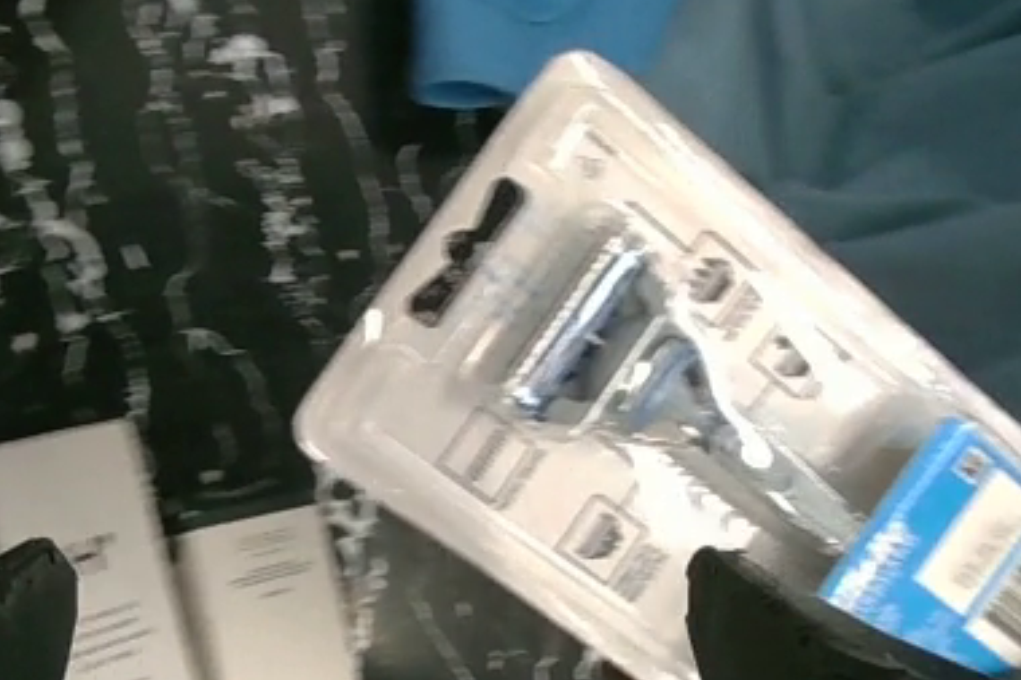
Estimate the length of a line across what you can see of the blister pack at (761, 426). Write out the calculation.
Physical size ~ 10.3 cm
Opposite edges: (597, 648), (865, 287)
Size in the image = sqrt((865 - 597)**2 + (648 - 287)**2) = 450 px
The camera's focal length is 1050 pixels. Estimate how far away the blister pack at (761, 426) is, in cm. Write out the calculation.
Depth = focal length * physical size / size in the image = 1050 * 10.3 / 450 = 24.0 cm
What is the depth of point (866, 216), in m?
0.58
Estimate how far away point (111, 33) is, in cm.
44.3
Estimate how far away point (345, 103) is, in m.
0.50
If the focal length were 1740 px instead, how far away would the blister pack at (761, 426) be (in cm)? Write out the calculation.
Depth = focal length * physical size / size in the image = 1740 * 10.3 / 450 = 39.8 cm
